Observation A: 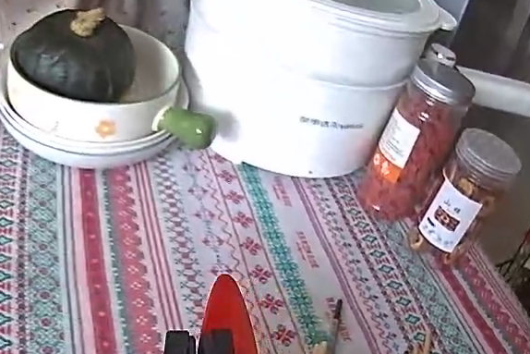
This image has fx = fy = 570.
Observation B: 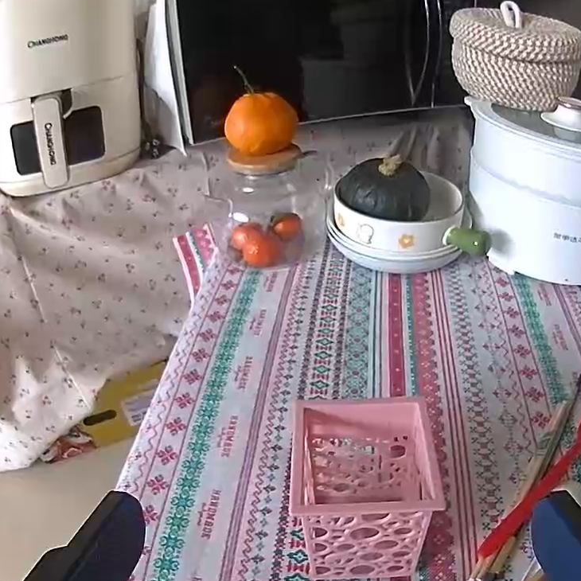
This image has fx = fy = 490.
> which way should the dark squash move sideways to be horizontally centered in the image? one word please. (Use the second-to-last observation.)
Right.
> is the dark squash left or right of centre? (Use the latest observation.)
Right.
